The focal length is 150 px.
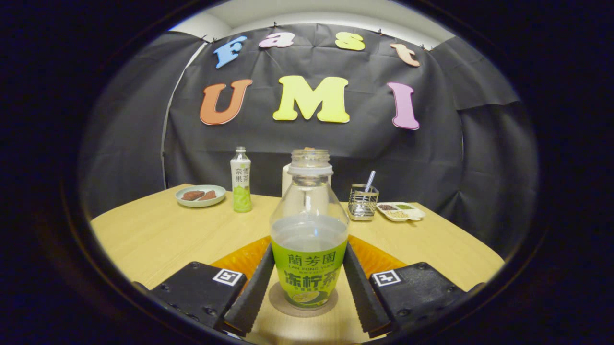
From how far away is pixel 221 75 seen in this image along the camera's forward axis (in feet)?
1.975

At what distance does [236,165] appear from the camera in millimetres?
404

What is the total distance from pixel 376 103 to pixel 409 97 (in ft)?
0.733

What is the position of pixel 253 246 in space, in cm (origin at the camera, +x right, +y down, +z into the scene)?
(-5.1, 7.1, 11.4)

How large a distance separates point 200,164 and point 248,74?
0.622m

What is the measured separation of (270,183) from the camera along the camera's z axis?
66.6 centimetres

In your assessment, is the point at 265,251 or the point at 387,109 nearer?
the point at 265,251

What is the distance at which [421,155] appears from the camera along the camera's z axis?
24.15 inches

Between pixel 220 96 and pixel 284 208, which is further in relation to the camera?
pixel 220 96

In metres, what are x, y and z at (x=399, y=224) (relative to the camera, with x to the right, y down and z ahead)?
(0.273, 0.173, 0.397)

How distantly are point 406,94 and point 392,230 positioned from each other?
0.744 m

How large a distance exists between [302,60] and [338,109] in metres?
0.411

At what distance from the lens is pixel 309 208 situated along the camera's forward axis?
0.356 feet

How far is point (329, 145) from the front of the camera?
63.9 centimetres

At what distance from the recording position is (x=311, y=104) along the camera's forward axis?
627 mm

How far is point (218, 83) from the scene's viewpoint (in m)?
0.609

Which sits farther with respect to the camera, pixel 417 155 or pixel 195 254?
pixel 417 155

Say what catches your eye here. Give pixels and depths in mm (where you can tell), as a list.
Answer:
- white cup (287, 179): 374 mm
- slim green drink bottle (241, 179): 418 mm
- pale wooden desk (159, 234)
- green label (310, 270): 98 mm
- divided white dish (400, 211): 455 mm
- wire holder (362, 201)
